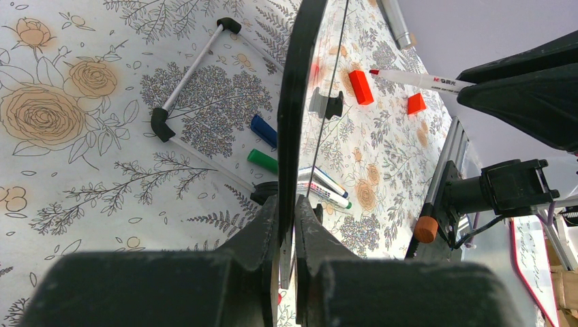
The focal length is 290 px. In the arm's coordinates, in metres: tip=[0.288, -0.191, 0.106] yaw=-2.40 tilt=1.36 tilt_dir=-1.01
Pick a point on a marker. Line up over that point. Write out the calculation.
Marker: at (446, 85)
Spot straight below the gripper: (201, 233)
Offset right in the image ≈ 0.099 m
Offset up in the image ≈ 0.091 m
Image right, in the arm's axes = (cos(yaw), sin(yaw)) = (cos(-2.40), sin(-2.40)) = (-0.737, -0.675)
Image up, in the arm's axes = (-sin(yaw), cos(yaw)) = (0.675, -0.737)
Move = offset right × image right + offset up × image up = 0.099 × (-0.737, -0.675) + 0.091 × (0.675, -0.737) = (-0.012, -0.134) m
Goal = tip + move = (0.288, -0.191) + (-0.012, -0.134) = (0.276, -0.325) m
Length of the move = √((-0.012)² + (-0.134)²) = 0.135 m
Lined up already (within 0.02 m)? 0.135 ≥ 0.02, so no
